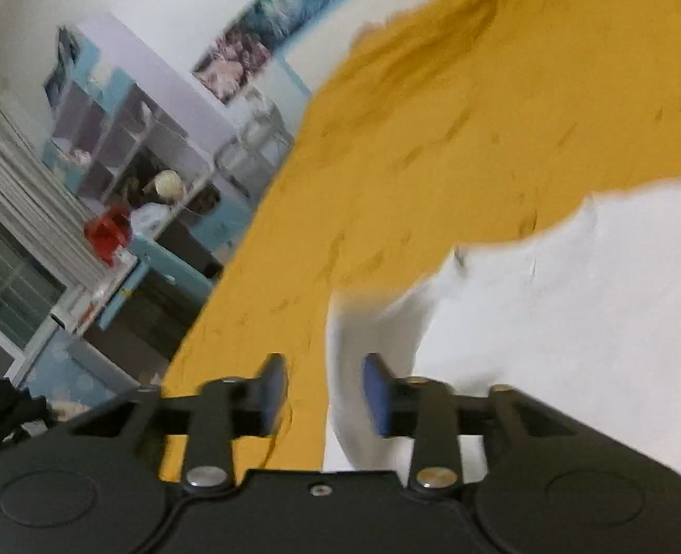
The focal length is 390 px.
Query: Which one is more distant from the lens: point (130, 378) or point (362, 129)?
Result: My answer is point (130, 378).
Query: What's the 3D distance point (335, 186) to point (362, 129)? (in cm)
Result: Best guess: 28.6 centimeters.
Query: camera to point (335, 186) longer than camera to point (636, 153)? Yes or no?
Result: Yes.
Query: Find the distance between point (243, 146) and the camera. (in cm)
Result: Roughly 149.3 centimeters from the viewpoint.
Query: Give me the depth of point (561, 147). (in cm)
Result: Approximately 43.2 centimeters.
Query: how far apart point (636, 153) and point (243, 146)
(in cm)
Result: They're about 143.1 centimeters apart.
